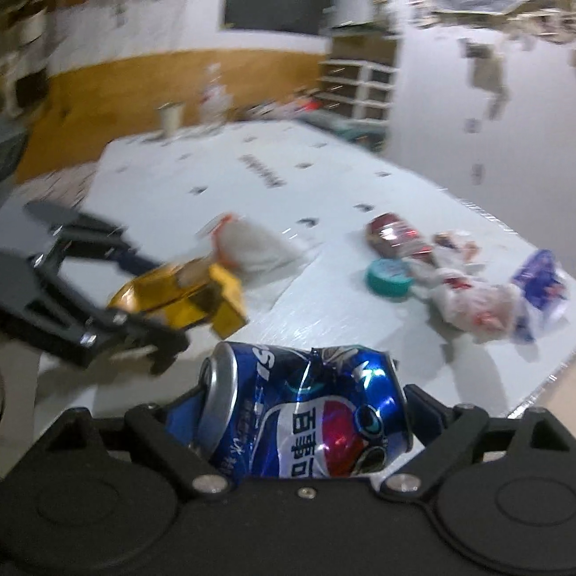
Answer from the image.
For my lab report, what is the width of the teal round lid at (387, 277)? 4.9 centimetres.
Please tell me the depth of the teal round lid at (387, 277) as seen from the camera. 33.1 centimetres.
